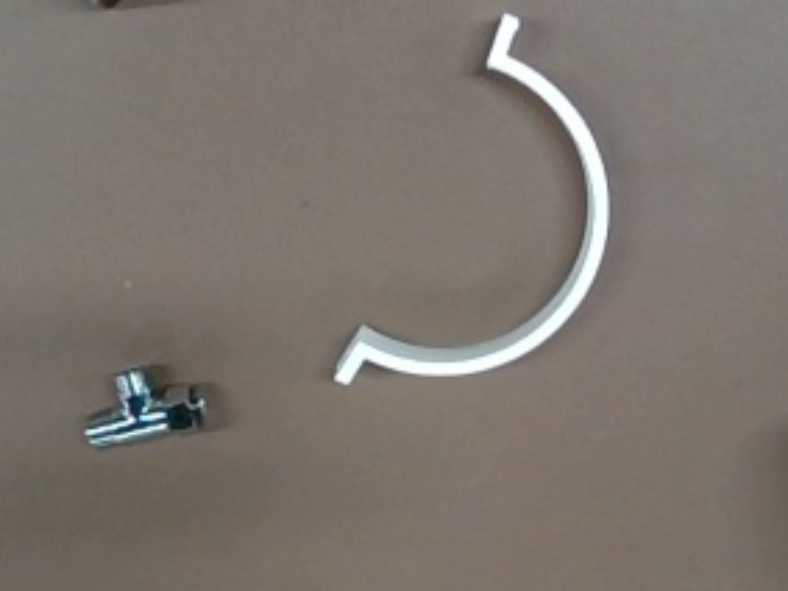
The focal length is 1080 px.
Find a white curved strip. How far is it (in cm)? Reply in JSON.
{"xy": [368, 347], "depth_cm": 53.5}
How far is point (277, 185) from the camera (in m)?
0.537
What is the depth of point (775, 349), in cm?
54.3
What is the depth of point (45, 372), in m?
0.558
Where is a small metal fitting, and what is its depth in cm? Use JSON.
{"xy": [146, 411], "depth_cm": 54.5}
